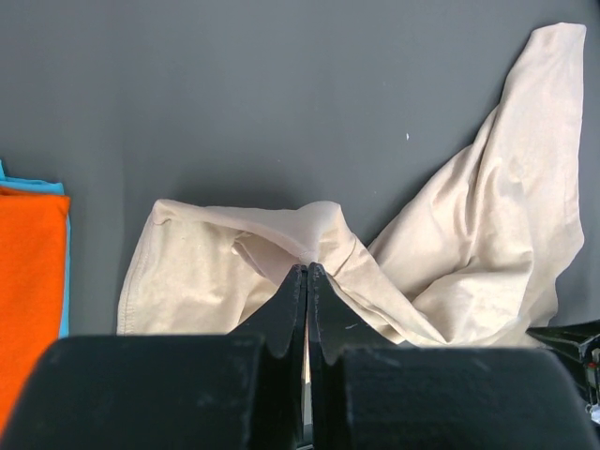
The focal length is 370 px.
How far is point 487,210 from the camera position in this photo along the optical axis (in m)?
0.427

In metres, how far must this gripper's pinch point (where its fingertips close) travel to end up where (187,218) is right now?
0.151

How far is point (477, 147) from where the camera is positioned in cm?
41.5

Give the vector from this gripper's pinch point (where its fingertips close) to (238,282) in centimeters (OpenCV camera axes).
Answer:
(-5.8, 3.0, 16.5)

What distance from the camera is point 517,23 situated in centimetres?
42.3

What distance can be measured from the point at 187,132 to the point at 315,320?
0.253 m

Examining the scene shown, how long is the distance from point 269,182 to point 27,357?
0.221 m

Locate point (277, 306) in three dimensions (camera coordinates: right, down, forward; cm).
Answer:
(-0.7, 2.1, 9.7)

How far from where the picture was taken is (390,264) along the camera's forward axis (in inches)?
15.10

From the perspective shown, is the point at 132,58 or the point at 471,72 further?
the point at 471,72

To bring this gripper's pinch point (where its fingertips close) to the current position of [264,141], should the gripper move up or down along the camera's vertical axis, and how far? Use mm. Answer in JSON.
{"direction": "up", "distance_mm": 94}

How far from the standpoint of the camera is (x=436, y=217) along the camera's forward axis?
0.406 m

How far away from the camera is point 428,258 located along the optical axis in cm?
41.2

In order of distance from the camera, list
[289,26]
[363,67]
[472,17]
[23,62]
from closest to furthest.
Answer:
[23,62]
[289,26]
[363,67]
[472,17]

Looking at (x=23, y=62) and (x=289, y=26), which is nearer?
(x=23, y=62)

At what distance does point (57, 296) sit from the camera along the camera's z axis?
0.843 feet

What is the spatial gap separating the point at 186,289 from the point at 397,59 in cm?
29.9

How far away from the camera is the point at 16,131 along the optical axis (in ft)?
0.841

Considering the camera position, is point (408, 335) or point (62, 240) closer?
point (62, 240)

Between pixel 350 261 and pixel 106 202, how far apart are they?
207 millimetres

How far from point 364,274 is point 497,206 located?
7.94 inches

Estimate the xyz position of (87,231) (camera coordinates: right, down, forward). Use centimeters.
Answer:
(-16.8, 0.4, 28.1)

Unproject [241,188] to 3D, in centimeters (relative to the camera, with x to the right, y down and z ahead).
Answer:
(-5.5, -3.2, 32.1)

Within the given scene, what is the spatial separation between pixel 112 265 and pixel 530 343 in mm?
518

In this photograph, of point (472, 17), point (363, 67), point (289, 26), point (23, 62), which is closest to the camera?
point (23, 62)

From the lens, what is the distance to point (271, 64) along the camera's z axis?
12.57 inches

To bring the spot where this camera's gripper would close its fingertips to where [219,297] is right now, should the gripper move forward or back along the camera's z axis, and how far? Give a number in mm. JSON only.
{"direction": "forward", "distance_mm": 165}
